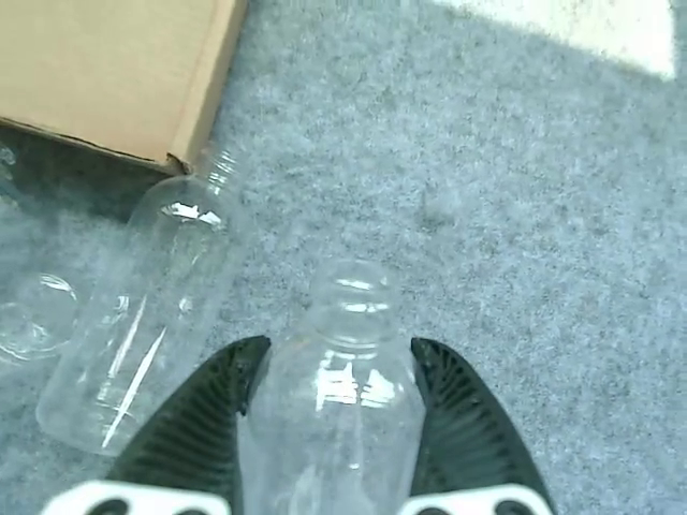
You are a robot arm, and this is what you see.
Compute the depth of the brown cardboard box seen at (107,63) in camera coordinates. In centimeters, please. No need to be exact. 19 cm
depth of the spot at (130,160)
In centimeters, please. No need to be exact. 17 cm
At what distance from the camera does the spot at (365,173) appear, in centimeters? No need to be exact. 21 cm
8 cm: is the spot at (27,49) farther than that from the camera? yes
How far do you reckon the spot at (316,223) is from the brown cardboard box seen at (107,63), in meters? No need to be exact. 0.10 m
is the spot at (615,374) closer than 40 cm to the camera yes
